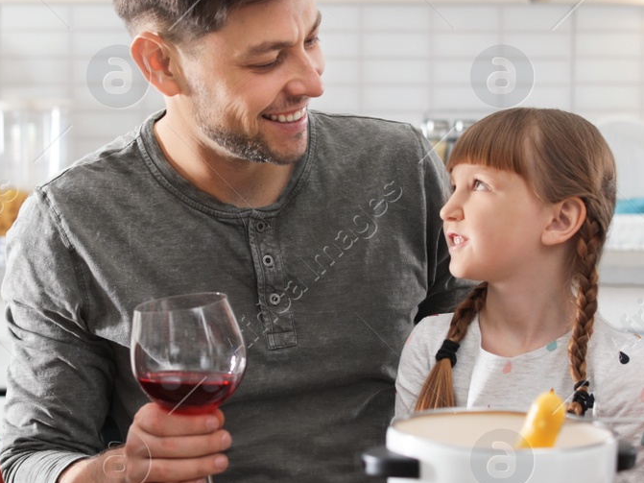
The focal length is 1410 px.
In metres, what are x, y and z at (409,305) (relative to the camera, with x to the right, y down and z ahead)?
(0.12, 0.09, 1.93)

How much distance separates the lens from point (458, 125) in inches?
145

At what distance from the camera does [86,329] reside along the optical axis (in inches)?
72.2

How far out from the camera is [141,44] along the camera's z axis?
1.86 m

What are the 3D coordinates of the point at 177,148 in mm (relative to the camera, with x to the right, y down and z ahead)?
(-193, -124, 1875)

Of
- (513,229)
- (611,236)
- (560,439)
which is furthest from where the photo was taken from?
(611,236)

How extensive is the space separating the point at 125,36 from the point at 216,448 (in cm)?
256

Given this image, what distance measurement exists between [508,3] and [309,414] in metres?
2.28

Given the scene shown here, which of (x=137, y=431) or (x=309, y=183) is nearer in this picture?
(x=137, y=431)

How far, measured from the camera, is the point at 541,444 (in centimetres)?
106

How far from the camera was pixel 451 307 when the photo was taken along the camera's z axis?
201cm

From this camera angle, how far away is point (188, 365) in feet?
4.29

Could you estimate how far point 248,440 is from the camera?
1.79 m

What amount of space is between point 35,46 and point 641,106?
5.45 ft

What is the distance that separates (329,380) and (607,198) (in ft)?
1.43

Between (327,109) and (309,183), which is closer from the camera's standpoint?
(309,183)

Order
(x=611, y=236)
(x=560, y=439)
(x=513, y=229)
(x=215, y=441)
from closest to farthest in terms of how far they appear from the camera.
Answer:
1. (x=560, y=439)
2. (x=215, y=441)
3. (x=513, y=229)
4. (x=611, y=236)

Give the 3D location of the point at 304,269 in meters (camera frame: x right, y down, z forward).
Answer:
(-0.02, 0.04, 1.86)

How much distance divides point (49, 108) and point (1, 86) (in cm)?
23

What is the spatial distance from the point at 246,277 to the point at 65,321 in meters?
0.24

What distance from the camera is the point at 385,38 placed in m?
3.85

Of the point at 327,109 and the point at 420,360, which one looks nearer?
the point at 420,360

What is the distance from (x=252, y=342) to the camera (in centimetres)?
182
